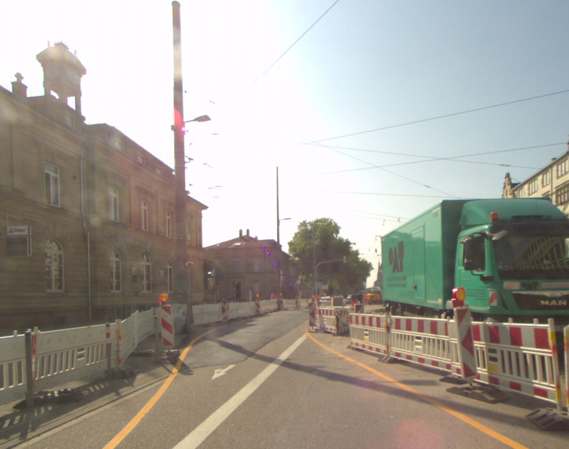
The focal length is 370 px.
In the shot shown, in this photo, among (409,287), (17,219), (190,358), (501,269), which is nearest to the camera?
(501,269)

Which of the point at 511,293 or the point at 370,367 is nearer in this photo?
the point at 511,293

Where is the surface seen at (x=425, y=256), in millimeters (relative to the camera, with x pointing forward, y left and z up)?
(9322, -3667, -824)

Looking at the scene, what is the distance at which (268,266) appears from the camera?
63.0 metres

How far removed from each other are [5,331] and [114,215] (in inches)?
390

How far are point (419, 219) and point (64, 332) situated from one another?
15337 millimetres

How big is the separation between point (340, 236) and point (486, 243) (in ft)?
239

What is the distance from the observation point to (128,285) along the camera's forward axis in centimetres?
2357

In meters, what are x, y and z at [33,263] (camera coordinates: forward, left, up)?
(17.80, 11.75, -1.93)

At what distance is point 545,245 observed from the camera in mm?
7811

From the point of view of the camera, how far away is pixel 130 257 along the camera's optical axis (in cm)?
2422

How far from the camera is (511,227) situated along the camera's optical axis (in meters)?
8.09

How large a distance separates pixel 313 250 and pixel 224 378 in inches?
2617

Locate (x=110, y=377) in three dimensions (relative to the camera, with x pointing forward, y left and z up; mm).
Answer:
(6943, 3428, -3006)

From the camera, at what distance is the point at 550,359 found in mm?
3750

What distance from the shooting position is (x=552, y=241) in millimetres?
7678

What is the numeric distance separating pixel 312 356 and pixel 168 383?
161 inches

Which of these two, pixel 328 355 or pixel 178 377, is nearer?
pixel 178 377

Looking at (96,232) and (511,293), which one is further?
(96,232)

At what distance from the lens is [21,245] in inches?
645

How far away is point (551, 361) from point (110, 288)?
74.3ft

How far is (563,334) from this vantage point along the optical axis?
6020 millimetres

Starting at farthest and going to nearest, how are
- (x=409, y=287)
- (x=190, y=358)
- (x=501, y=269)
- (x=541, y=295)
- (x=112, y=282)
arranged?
(x=112, y=282) > (x=409, y=287) > (x=190, y=358) > (x=501, y=269) > (x=541, y=295)
